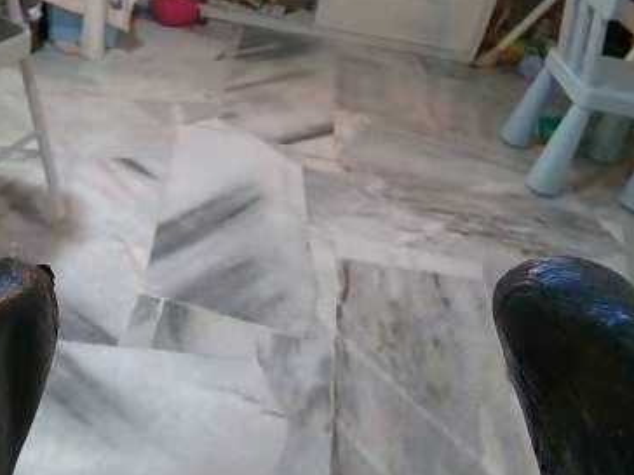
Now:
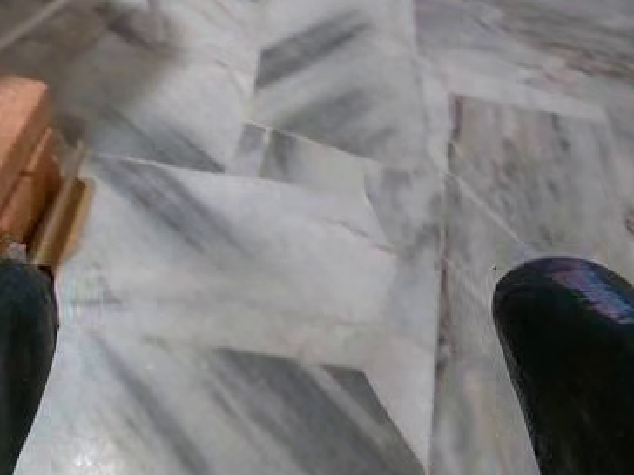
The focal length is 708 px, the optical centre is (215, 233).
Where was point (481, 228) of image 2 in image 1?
[370, 388]
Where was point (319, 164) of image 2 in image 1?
[211, 332]
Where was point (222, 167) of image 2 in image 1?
[114, 340]
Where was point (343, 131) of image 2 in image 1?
[236, 299]
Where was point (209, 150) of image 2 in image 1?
[102, 323]
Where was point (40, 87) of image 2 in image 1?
out of view
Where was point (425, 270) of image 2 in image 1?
[317, 434]
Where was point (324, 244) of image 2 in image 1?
[215, 413]
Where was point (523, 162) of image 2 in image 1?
[408, 321]
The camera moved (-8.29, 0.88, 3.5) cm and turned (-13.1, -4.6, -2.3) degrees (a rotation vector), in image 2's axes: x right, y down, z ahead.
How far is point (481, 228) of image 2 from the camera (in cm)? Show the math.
Same point in image 1: (370, 388)
Lens distortion: small
Without the rotation = (370, 388) rotated by (13.1, 4.6, 2.3) degrees = (423, 232)
Disparity in x = 423 - 481 = -58 px
Pixels from centre = 423 - 215 = 208 px
Depth = (focal length * move right - pixels from centre * move ahead) / disparity = (708 * (-8.29) - 208 * 3.5) / (-58) = (-5869.32 - 728) / (-58) = -6597.32 / (-58) = 113.7 cm
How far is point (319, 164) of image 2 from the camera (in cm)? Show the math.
Same point in image 1: (211, 332)
Lens distortion: small
Without the rotation = (211, 332) rotated by (13.1, 4.6, 2.3) degrees = (267, 170)
Disparity in x = 267 - 319 = -52 px
Pixels from centre = 267 - 215 = 52 px
Depth = (focal length * move right - pixels from centre * move ahead) / disparity = (708 * (-8.29) - 52 * 3.5) / (-52) = (-5869.32 - 182) / (-52) = -6051.32 / (-52) = 116.4 cm
